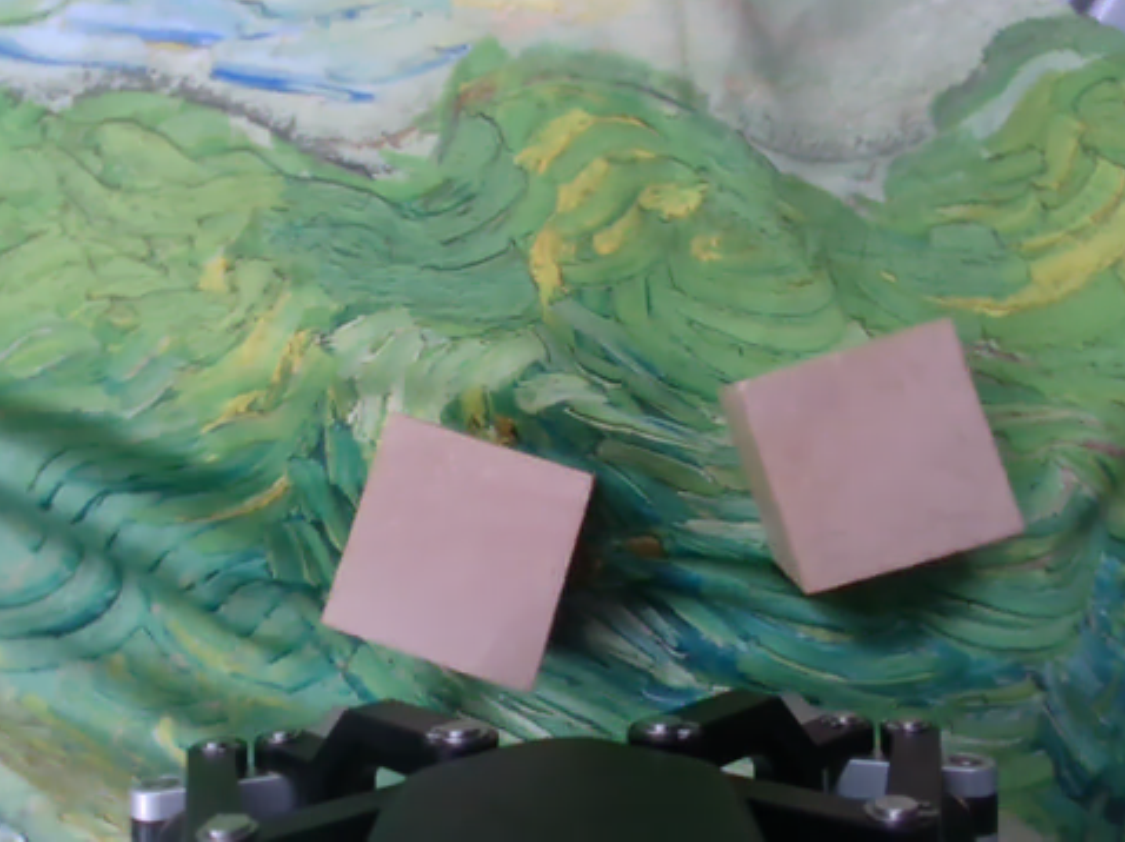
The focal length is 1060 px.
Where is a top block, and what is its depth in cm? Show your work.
Position in the image: (860, 426)
Opposite edges: (837, 353), (906, 566)
Size in the image = √((906 - 837)² + (566 - 353)²) = 224 px
Real size ≈ 5.6 cm
Depth = focal length × real size / size in the image = 1060 × 5.6 / 224 = 26.5 cm
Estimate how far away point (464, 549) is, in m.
0.270
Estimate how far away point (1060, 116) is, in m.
0.326
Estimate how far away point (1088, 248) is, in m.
0.322
